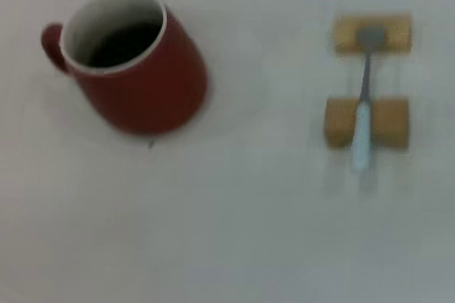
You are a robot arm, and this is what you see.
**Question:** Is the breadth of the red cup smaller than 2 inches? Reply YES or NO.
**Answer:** NO

